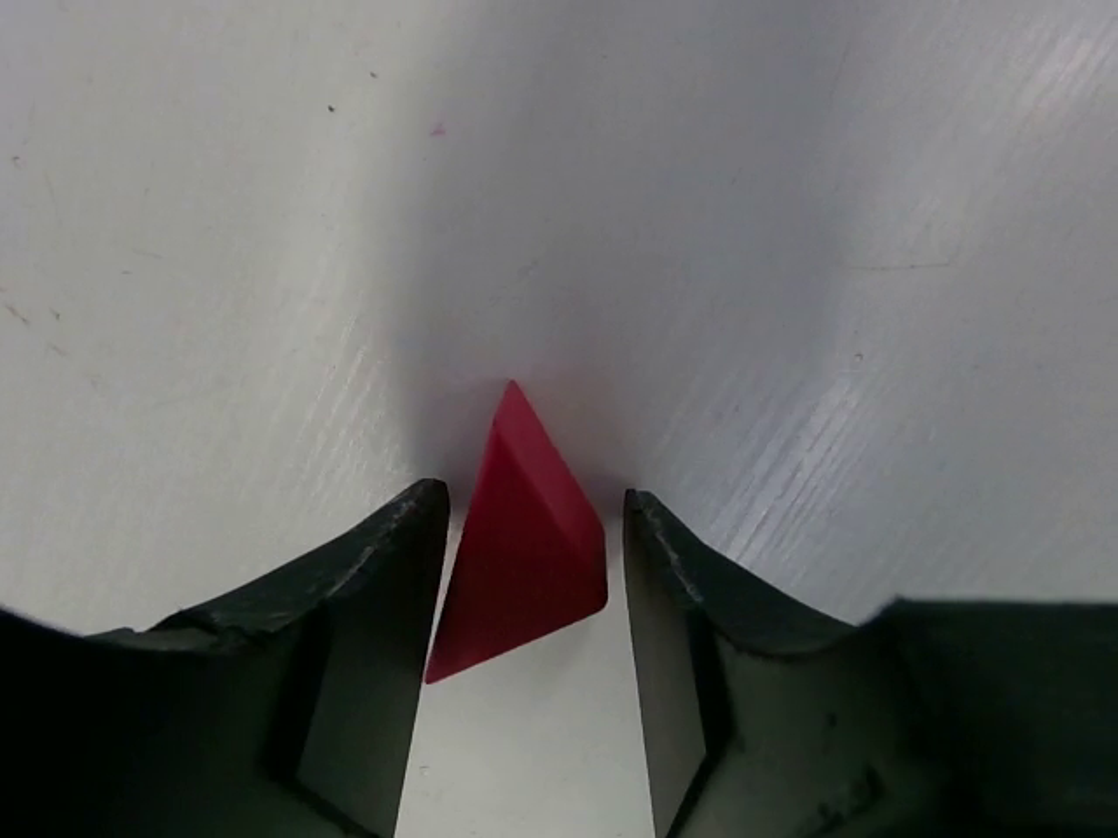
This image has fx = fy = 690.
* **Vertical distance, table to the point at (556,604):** 1.1 in
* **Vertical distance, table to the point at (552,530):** 1.0 in
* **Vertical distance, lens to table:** 5.5 in
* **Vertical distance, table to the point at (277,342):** 0.0 in
